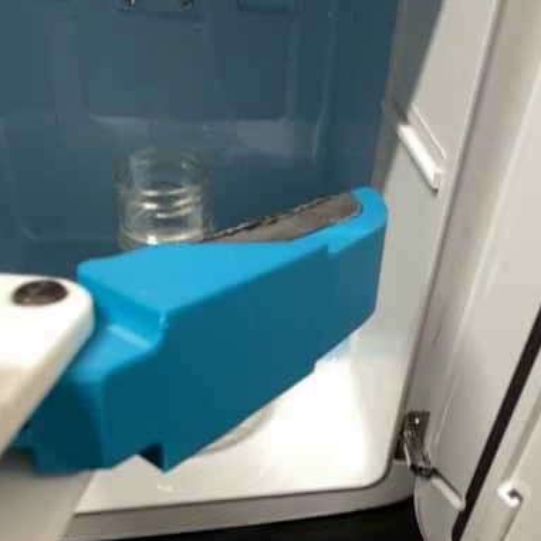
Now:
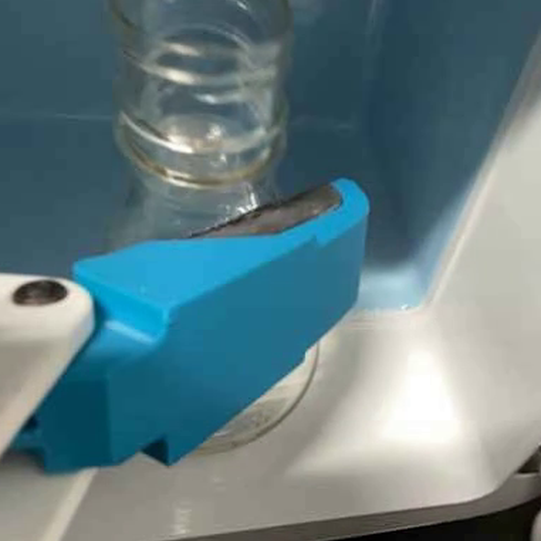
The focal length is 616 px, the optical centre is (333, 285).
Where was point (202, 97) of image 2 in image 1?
[162, 215]
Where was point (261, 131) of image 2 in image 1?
[197, 230]
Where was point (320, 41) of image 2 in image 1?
[281, 177]
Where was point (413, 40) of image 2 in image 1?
[337, 174]
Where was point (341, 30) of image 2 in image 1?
[295, 169]
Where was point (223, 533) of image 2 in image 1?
[190, 501]
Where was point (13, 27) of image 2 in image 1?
[71, 179]
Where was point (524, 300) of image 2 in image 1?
[385, 334]
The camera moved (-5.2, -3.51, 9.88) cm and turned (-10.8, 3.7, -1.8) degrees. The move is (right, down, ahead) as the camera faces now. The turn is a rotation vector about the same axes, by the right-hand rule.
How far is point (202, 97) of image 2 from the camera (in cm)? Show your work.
In image 1: (162, 215)
Lens distortion: small
With the camera's turn undone = (162, 215) rotated by (10.8, -3.7, 1.8) degrees = (114, 84)
Disparity in x = 114 - 202 = -88 px
Pixels from centre = 114 - 333 = -219 px
Depth = (focal length * move right - pixels from centre * move ahead) / disparity = (616 * (-5.2) - (-219) * 9.88) / (-88) = (-3203.2 - (-2163.72)) / (-88) = -1039.48 / (-88) = 11.8 cm
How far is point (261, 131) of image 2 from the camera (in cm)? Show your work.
In image 1: (197, 230)
Lens distortion: small
With the camera's turn undone = (197, 230) rotated by (10.8, -3.7, 1.8) degrees = (152, 102)
Disparity in x = 152 - 261 = -109 px
Pixels from centre = 152 - 333 = -181 px
Depth = (focal length * move right - pixels from centre * move ahead) / disparity = (616 * (-5.2) - (-181) * 9.88) / (-109) = (-3203.2 - (-1788.28)) / (-109) = -1414.92 / (-109) = 13.0 cm
